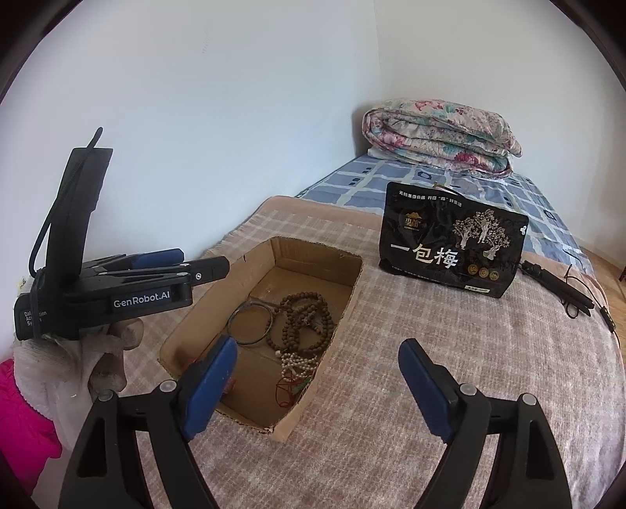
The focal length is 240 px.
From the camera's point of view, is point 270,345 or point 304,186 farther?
point 304,186

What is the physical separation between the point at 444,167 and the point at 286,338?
1.018 m

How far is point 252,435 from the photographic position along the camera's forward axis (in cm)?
21.2

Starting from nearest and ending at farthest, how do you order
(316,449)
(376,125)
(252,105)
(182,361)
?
(316,449), (182,361), (252,105), (376,125)

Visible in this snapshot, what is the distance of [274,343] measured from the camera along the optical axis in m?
0.301

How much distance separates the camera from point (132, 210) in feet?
1.015

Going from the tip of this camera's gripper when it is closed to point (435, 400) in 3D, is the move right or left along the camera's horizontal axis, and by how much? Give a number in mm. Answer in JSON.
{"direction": "right", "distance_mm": 43}

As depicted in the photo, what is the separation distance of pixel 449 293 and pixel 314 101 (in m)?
0.711

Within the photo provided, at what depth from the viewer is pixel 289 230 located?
1.713 feet

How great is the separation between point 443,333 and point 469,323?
1.99 inches

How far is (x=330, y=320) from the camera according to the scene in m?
0.317

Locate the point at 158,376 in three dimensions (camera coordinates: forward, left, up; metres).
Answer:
(0.265, 0.223, -0.147)

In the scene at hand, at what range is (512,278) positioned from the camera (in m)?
0.286

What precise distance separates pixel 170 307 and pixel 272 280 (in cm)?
27.3

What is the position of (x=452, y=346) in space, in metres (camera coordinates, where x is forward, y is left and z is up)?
(0.273, -0.183, -0.098)

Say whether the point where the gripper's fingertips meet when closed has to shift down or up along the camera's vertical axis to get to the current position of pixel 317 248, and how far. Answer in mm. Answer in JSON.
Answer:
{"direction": "up", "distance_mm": 72}

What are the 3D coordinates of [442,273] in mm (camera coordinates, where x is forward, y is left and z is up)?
(346, -203, -1)

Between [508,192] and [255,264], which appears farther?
[508,192]

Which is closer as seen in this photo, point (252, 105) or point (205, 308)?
point (205, 308)

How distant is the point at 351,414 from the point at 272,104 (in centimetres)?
67.2

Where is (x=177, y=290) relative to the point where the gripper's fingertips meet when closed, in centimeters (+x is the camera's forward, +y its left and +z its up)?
(-0.9, 7.9, 2.6)

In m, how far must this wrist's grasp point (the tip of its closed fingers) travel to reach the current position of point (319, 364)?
0.097

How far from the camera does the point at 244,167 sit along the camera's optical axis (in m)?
0.514

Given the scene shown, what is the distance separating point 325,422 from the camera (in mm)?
222

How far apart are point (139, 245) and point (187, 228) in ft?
0.367

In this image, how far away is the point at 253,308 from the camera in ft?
1.143

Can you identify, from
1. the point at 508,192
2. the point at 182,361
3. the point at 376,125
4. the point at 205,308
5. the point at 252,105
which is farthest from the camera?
the point at 376,125
